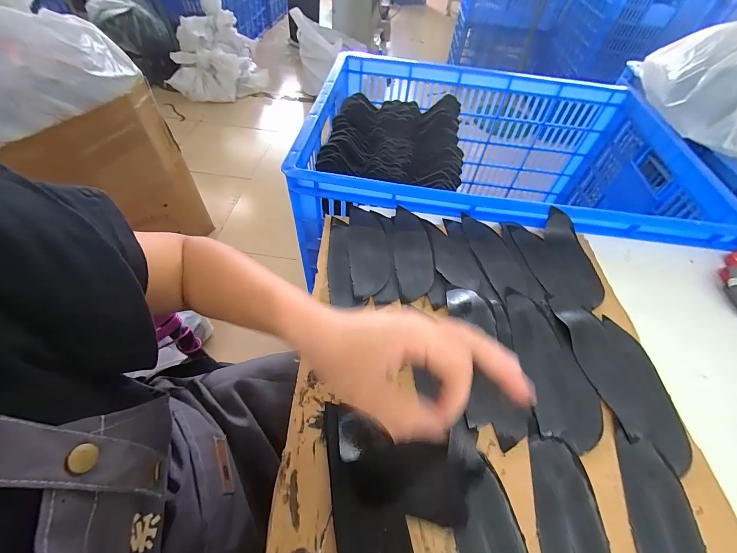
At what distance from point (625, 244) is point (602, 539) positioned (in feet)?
1.213

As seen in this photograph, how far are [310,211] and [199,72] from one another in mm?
2181

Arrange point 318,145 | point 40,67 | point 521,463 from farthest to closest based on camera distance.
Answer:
point 40,67, point 318,145, point 521,463

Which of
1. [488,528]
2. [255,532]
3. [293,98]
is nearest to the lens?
[488,528]

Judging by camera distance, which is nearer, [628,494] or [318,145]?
[628,494]

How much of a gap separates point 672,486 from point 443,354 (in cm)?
24.3

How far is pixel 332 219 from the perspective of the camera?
41.2 cm

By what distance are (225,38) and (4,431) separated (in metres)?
2.634

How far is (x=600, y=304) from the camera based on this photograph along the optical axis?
0.353 meters

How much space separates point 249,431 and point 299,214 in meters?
0.319

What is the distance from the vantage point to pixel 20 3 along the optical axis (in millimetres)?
736

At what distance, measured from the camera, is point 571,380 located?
29.6 centimetres

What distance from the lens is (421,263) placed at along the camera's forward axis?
0.373 metres

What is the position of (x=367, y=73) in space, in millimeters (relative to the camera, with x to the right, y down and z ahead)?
(-2, -473, 720)

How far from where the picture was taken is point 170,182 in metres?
1.042

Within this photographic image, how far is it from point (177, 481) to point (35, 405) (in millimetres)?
173

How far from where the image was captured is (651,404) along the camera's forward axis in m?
0.286

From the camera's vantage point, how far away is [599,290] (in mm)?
367

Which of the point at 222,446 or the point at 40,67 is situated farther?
the point at 40,67

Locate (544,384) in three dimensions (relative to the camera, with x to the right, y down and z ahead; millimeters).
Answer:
(166, 101, 292)

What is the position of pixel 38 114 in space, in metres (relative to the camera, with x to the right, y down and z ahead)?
(-0.781, -0.385, 0.734)

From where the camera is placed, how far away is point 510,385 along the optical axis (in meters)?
0.197

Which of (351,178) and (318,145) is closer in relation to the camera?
(351,178)
